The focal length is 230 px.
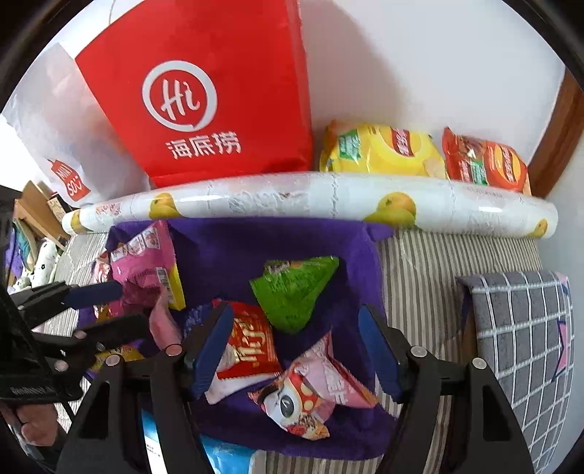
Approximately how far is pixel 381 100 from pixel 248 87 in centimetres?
20.2

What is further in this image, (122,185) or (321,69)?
(122,185)

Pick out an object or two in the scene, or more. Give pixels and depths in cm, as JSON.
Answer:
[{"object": "green pouch", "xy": [295, 291], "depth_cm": 16.3}, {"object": "purple cloth", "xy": [255, 244], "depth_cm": 23.0}, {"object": "red packet", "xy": [248, 350], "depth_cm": 15.0}, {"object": "fruit-printed roll", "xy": [310, 197], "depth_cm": 20.1}]

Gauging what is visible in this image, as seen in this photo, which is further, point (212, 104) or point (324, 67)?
point (324, 67)

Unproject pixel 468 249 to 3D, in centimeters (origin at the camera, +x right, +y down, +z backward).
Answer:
(21.0, 0.3, -21.6)

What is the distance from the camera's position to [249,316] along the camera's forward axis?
0.568 ft

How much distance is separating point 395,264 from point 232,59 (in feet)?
0.810

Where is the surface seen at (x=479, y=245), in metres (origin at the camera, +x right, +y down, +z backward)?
(0.233, -0.003, -0.217)

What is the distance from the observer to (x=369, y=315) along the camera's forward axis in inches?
3.88

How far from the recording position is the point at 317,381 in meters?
0.127

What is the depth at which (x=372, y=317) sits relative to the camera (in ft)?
0.310

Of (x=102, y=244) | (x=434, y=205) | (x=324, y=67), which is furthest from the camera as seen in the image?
(x=102, y=244)

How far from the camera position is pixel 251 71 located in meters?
0.138

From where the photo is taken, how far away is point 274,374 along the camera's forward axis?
16.4 cm

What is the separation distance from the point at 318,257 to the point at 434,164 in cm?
19.5

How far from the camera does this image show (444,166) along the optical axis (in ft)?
0.781

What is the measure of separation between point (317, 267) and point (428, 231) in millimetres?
137

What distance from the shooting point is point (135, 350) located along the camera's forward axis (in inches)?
6.56
